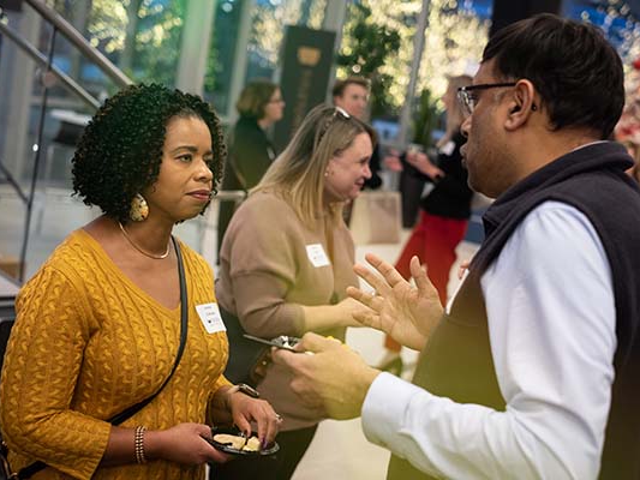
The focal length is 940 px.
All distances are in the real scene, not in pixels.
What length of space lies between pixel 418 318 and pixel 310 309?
1077 millimetres

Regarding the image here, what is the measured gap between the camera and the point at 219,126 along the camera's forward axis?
2108mm

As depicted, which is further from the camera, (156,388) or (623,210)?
(156,388)

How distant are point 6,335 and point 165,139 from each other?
3.98 ft

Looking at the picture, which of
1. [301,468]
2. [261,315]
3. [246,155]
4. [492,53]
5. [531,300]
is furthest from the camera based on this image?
[246,155]

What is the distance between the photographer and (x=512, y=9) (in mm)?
9404

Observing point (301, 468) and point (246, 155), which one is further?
point (246, 155)

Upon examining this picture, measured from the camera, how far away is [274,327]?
2773 millimetres

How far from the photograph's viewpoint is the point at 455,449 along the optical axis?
4.05 ft

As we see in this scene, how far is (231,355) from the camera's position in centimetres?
277

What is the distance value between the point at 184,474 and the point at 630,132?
675 cm

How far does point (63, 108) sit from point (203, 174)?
842 centimetres

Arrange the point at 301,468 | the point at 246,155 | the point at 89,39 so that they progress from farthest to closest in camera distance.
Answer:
1. the point at 89,39
2. the point at 246,155
3. the point at 301,468

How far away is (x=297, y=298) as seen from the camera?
2891mm

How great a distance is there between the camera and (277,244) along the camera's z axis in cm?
282

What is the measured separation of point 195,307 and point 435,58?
11.3 metres

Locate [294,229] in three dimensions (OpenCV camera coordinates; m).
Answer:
(-0.08, -0.03, 2.88)

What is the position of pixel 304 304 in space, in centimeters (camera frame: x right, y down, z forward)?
(-5, 20, 291)

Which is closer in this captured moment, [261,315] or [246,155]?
[261,315]

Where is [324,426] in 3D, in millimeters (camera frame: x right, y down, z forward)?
(24, 943, 4738)

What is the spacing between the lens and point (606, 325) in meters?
1.20

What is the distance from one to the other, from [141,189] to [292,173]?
1149mm

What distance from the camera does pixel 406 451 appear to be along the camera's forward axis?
129cm
